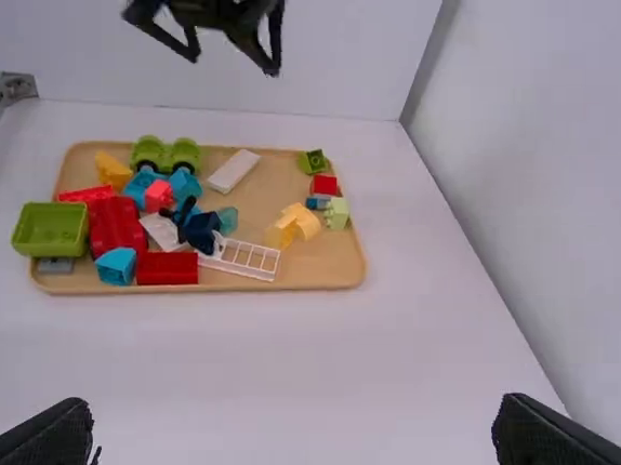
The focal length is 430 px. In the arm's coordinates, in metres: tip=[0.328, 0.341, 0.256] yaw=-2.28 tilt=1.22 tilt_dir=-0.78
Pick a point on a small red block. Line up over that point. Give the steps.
Small red block: at (156, 267)
Going straight down, the gripper lands: below the picture
Gap right in the picture ≈ -0.104 m
Gap up in the picture ≈ 0.269 m
Picture right, in the arm's axes = (cos(yaw), sin(yaw)) = (cos(-2.28), sin(-2.28)) = (-0.651, -0.759)
Picture up, in the arm's axes = (-sin(yaw), cos(yaw)) = (0.759, -0.651)
Move = gap right × picture right + gap up × picture up = -0.104 × (-0.651, -0.759) + 0.269 × (0.759, -0.651) = (0.272, -0.096) m
Goal = tip + move = (0.328, 0.341) + (0.272, -0.096) = (0.600, 0.245) m
Distance to move = √(0.272² + (-0.096)²) = 0.288 m
Lined up already (within 0.02 m)? 0.288 ≥ 0.02, so no
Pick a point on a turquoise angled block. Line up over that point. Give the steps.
Turquoise angled block: at (115, 265)
Going straight down, the gripper lands: below the picture
Gap right in the picture ≈ -0.143 m
Gap up in the picture ≈ 0.258 m
Picture right, in the arm's axes = (cos(yaw), sin(yaw)) = (cos(-2.28), sin(-2.28)) = (-0.651, -0.759)
Picture up, in the arm's axes = (-sin(yaw), cos(yaw)) = (0.759, -0.651)
Move = gap right × picture right + gap up × picture up = -0.143 × (-0.651, -0.759) + 0.258 × (0.759, -0.651) = (0.289, -0.059) m
Goal = tip + move = (0.328, 0.341) + (0.289, -0.059) = (0.617, 0.282) m
Distance to move = √(0.289² + (-0.059)²) = 0.295 m
Lined up already (within 0.02 m)? 0.295 ≥ 0.02, so no
